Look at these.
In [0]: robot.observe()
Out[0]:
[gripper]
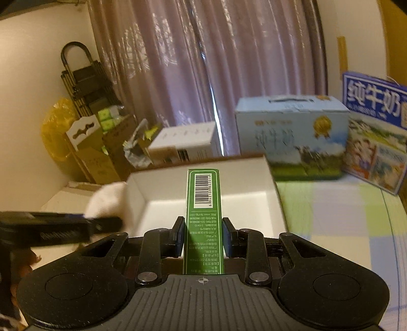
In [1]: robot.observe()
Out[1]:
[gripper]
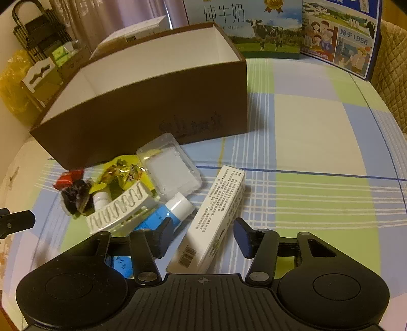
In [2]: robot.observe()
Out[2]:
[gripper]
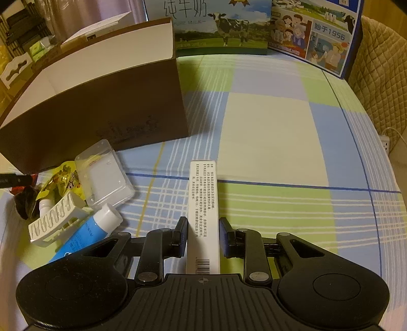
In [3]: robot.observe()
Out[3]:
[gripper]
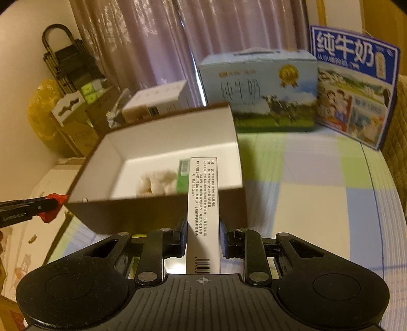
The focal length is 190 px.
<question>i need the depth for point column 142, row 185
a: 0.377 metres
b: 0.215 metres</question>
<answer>a</answer>
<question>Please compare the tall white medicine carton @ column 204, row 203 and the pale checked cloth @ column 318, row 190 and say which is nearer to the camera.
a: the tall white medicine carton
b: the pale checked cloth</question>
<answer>a</answer>
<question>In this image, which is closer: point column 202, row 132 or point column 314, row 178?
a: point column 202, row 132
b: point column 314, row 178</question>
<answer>b</answer>
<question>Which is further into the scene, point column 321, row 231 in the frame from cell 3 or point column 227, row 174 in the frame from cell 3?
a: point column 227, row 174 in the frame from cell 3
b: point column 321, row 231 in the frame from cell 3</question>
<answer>a</answer>
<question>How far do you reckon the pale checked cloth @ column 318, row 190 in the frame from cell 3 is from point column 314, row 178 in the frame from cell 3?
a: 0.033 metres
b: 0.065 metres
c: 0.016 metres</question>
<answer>a</answer>
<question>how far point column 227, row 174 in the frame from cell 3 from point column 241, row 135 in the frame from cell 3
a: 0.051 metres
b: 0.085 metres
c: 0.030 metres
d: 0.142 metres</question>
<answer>d</answer>
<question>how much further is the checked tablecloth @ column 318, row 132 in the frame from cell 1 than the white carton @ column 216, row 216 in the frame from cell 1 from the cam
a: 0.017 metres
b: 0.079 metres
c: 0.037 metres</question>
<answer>b</answer>
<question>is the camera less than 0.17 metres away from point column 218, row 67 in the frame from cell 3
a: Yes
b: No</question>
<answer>b</answer>
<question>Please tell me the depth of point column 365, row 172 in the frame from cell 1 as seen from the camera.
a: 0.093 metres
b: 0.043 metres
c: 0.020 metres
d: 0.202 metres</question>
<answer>d</answer>
